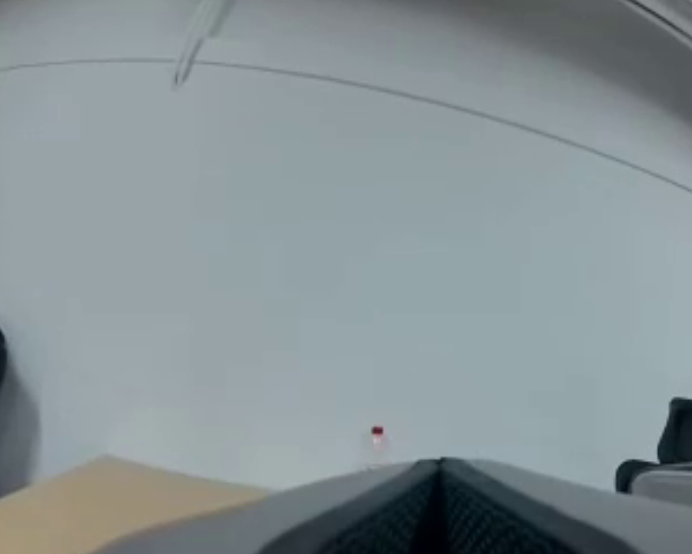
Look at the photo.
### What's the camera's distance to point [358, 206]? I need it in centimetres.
111.4

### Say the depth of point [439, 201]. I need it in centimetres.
112.4

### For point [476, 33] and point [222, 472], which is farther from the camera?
point [476, 33]

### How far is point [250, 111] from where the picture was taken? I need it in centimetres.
118.0

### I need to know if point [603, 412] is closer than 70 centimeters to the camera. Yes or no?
No

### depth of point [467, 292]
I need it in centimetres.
106.2

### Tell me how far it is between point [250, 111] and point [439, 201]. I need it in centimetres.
72.4

